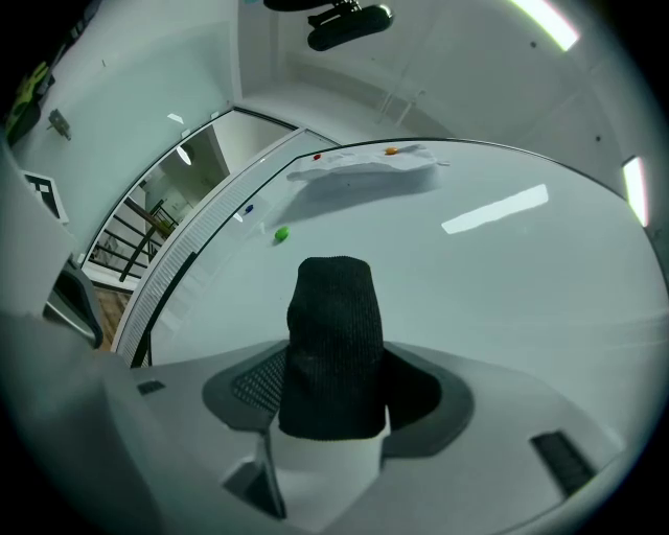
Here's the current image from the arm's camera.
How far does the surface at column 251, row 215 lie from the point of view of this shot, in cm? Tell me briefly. In camera coordinates, the surface at column 251, row 215 has a depth of 37.6 cm.
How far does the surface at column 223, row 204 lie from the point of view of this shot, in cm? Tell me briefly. In camera coordinates, the surface at column 223, row 204 has a depth of 72.4 cm.
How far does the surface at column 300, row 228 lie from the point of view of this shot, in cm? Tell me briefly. In camera coordinates, the surface at column 300, row 228 has a depth of 24.1 cm.
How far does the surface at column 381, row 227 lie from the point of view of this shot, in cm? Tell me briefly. In camera coordinates, the surface at column 381, row 227 has a depth of 17.9 cm.
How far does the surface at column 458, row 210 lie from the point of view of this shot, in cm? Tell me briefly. In camera coordinates, the surface at column 458, row 210 has a depth of 15.0 cm.
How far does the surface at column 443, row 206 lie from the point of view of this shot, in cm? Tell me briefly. In camera coordinates, the surface at column 443, row 206 has a depth of 16.1 cm.
